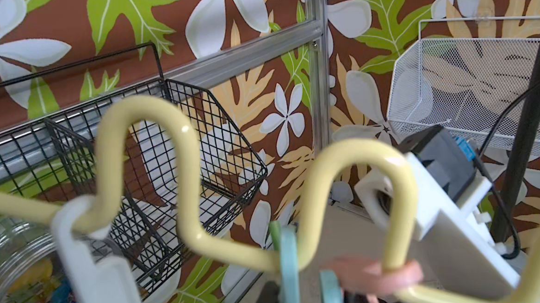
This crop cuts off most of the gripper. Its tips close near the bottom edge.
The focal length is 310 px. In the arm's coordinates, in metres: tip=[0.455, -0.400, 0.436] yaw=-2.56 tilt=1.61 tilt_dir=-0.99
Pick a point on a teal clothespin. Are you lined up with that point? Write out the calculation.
Teal clothespin: pixel (289, 283)
Where the gripper would land if lowered vertically: (315, 299)
Gap right in the picture ≈ -0.005 m
Gap up in the picture ≈ -0.011 m (as if seen from straight overhead; perspective puts the point's pixel above the landing spot)
Picture right, in the arm's axes = (cos(yaw), sin(yaw)) = (cos(-2.56), sin(-2.56)) = (-0.836, -0.549)
Picture up, in the arm's axes = (-sin(yaw), cos(yaw)) = (0.549, -0.836)
Move = gap right × picture right + gap up × picture up = -0.005 × (-0.836, -0.549) + (-0.011) × (0.549, -0.836) = (-0.002, 0.012) m
New position = tip + move = (0.455, -0.400) + (-0.002, 0.012) = (0.453, -0.388) m
Distance to move = √((-0.002)² + 0.012²) = 0.012 m
Lined up (within 0.02 m)? 0.012 < 0.02, so yes
